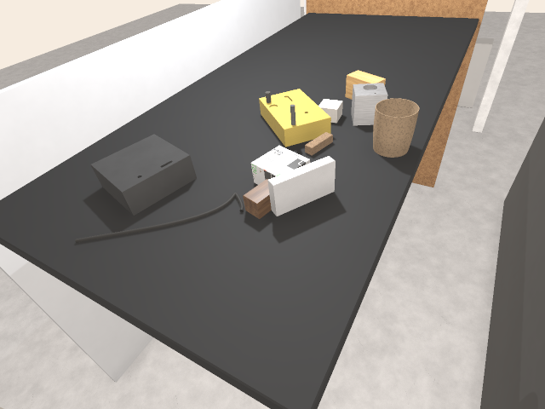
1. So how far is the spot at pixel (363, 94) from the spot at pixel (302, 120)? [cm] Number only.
13.3
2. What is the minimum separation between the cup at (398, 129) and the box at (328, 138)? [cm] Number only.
7.6
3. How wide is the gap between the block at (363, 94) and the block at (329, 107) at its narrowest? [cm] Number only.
2.0
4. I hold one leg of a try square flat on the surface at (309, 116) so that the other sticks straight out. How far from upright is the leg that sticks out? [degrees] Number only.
1
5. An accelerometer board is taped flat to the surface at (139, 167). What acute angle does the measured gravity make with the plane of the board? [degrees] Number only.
90
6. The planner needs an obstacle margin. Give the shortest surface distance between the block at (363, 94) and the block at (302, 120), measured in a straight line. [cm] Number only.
5.8
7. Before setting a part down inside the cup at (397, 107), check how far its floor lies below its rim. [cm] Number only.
8.0
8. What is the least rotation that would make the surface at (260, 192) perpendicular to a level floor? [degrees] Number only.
90
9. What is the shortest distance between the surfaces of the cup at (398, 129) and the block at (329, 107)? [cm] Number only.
10.4
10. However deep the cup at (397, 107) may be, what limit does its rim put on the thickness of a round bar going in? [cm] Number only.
7.0
